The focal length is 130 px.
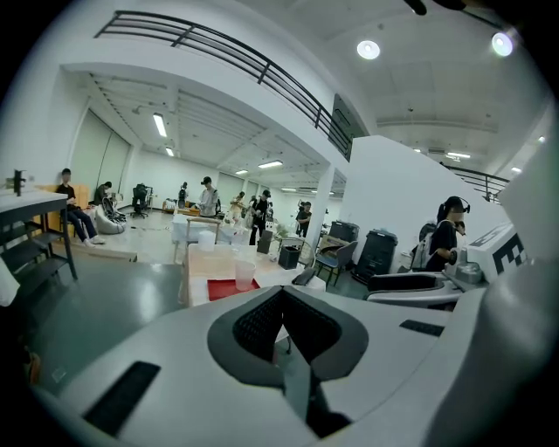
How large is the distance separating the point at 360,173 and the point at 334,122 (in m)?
1.562

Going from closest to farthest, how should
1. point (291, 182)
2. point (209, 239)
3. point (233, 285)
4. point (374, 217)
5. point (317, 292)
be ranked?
point (317, 292), point (233, 285), point (209, 239), point (374, 217), point (291, 182)

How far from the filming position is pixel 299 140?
7.438 feet

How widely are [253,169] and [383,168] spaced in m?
4.416

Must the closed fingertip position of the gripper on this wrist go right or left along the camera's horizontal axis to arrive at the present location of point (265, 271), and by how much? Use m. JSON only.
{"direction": "left", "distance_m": 0.082}

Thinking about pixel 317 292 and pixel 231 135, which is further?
pixel 231 135

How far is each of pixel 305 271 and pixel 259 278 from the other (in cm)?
23.2

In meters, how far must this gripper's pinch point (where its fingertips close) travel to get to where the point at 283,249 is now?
0.676

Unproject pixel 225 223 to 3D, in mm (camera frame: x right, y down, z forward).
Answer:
(-1016, 13, 2355)

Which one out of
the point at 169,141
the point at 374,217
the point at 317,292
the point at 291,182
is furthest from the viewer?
the point at 291,182

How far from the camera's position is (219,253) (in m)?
0.736

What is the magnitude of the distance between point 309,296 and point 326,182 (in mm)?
3259

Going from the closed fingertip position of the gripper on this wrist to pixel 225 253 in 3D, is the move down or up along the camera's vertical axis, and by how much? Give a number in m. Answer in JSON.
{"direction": "down", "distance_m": 0.138}

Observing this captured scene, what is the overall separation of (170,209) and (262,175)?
3917 mm

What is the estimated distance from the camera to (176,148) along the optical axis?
3.541 m

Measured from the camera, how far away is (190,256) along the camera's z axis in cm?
59.5

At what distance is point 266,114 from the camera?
1.660 m

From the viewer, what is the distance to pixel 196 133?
2766mm

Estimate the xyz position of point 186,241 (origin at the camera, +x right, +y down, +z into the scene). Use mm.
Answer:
(-1034, 211, 1269)

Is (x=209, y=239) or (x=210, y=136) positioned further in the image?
(x=210, y=136)

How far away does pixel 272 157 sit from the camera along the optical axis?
4.030m

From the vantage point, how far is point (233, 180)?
5.544m

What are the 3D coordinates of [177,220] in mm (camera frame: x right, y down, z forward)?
(-1714, -32, 1881)

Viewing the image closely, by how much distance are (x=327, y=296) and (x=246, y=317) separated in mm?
53

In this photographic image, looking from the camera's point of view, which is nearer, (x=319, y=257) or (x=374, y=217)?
(x=319, y=257)

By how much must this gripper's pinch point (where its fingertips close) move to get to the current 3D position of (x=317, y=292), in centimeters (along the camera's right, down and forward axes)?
(1.9, -0.2, -2.3)

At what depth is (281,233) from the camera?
0.965m
